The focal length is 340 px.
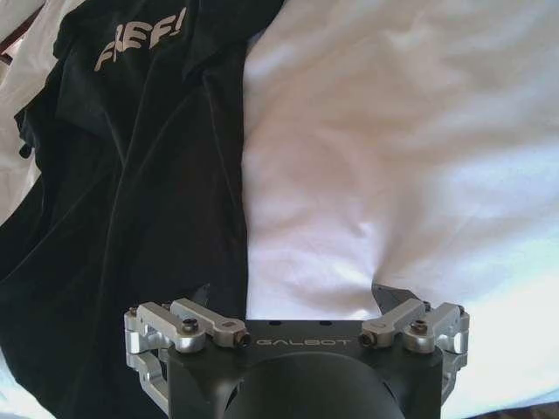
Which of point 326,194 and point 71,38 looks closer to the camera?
point 326,194

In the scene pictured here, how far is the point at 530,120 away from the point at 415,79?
7.4 cm

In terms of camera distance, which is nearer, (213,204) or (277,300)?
(277,300)

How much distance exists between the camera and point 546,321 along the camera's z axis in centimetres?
17.9

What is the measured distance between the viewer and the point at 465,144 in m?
0.20

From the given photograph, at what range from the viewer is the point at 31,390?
11.94 inches

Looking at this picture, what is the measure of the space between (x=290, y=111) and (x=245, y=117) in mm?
43

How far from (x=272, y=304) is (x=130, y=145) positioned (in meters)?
0.21

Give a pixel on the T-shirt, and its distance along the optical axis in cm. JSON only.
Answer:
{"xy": [131, 200], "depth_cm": 31.9}

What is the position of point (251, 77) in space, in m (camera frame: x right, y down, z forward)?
(-0.021, -0.123, 0.307)

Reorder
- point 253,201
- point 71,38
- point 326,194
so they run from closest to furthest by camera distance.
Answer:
point 326,194
point 253,201
point 71,38

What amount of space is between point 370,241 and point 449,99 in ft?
0.34

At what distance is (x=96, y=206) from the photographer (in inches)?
14.02

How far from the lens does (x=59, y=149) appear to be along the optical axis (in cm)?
44.4

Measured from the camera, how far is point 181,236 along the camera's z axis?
0.28 m

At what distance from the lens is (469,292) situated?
187 mm

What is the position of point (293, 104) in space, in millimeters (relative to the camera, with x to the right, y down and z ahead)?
(15, -88, 275)

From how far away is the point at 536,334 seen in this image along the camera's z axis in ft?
0.59
